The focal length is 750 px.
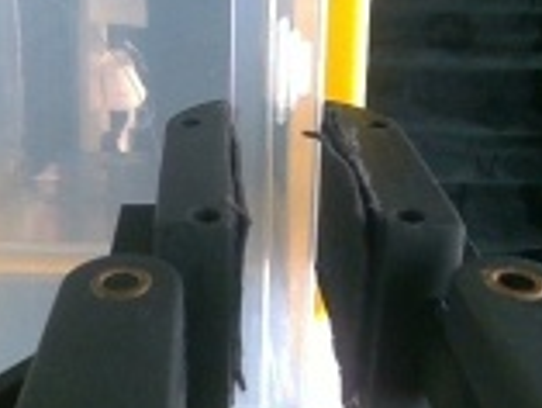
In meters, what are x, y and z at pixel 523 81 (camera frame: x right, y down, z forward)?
(0.654, -0.323, 1.991)

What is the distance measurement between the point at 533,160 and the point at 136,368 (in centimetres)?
210.4

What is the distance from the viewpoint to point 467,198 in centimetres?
205.4

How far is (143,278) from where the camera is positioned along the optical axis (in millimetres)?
75

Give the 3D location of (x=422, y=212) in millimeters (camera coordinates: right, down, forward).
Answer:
(17, 1, 85)

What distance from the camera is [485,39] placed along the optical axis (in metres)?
1.960

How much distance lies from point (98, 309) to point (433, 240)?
1.43 inches

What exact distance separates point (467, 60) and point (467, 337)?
1997mm

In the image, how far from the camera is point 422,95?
6.499 ft

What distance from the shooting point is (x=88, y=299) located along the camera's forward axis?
0.235 feet

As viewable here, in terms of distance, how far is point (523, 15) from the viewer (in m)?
1.952

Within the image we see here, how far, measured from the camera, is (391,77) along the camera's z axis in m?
1.965

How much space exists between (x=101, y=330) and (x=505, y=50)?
2.043 m

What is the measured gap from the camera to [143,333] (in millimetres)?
67

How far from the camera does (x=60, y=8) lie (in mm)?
175

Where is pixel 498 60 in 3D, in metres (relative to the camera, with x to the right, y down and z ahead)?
(0.588, -0.375, 1.975)
